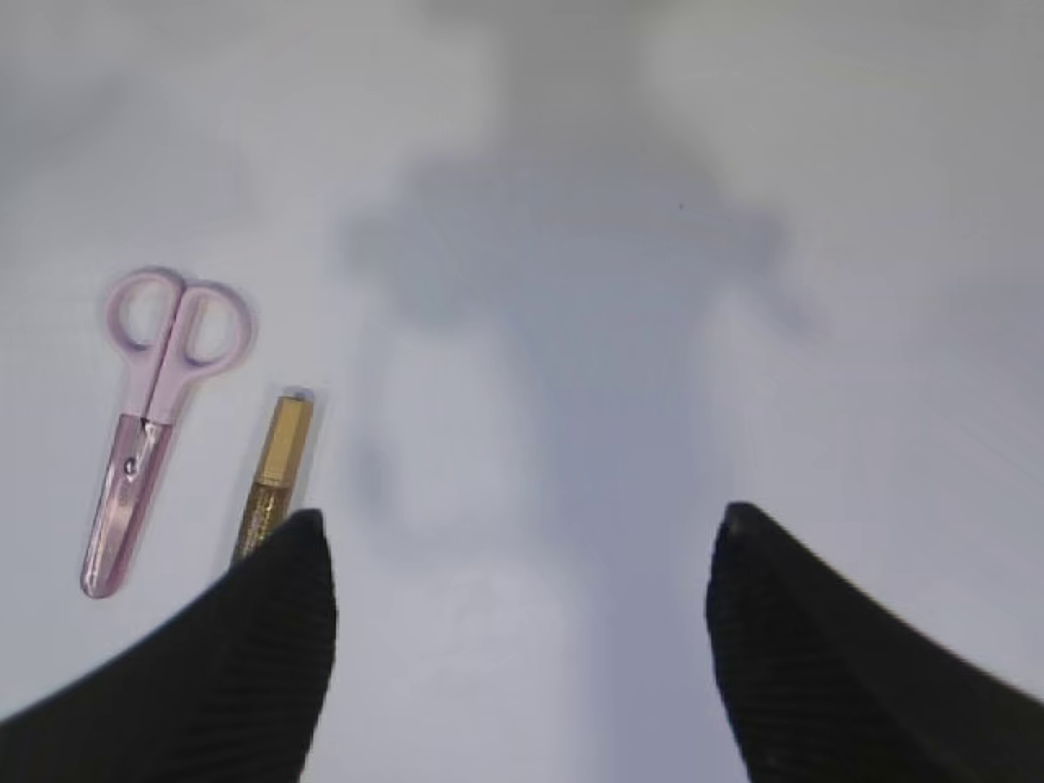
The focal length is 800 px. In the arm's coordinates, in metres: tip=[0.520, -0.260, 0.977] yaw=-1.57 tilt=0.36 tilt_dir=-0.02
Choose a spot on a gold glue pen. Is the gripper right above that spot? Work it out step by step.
Gold glue pen: at (269, 496)
Going straight down, the gripper lands at: (505, 395)
Offset right in the image ≈ -0.086 m
Offset up in the image ≈ -0.035 m
Image right, in the arm's axes = (cos(yaw), sin(yaw)) = (cos(-1.57), sin(-1.57)) = (0.001, -1.000)
Image up, in the arm's axes = (-sin(yaw), cos(yaw)) = (1.000, 0.001)
Move = offset right × image right + offset up × image up = -0.086 × (0.001, -1.000) + (-0.035) × (1.000, 0.001) = (-0.035, 0.086) m
Goal = tip + move = (0.520, -0.260) + (-0.035, 0.086) = (0.485, -0.174) m
Distance to move = √((-0.035)² + 0.086²) = 0.093 m
Lined up (within 0.02 m)? 0.093 ≥ 0.02, so no
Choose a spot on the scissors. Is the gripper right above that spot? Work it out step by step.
Scissors: at (165, 367)
Going straight down, the gripper lands at: (505, 395)
Offset right in the image ≈ -0.126 m
Offset up in the image ≈ 0.011 m
Image right, in the arm's axes = (cos(yaw), sin(yaw)) = (cos(-1.57), sin(-1.57)) = (0.001, -1.000)
Image up, in the arm's axes = (-sin(yaw), cos(yaw)) = (1.000, 0.001)
Move = offset right × image right + offset up × image up = -0.126 × (0.001, -1.000) + 0.011 × (1.000, 0.001) = (0.011, 0.126) m
Goal = tip + move = (0.520, -0.260) + (0.011, 0.126) = (0.531, -0.134) m
Distance to move = √(0.011² + 0.126²) = 0.126 m
Lined up (within 0.02 m)? 0.126 ≥ 0.02, so no
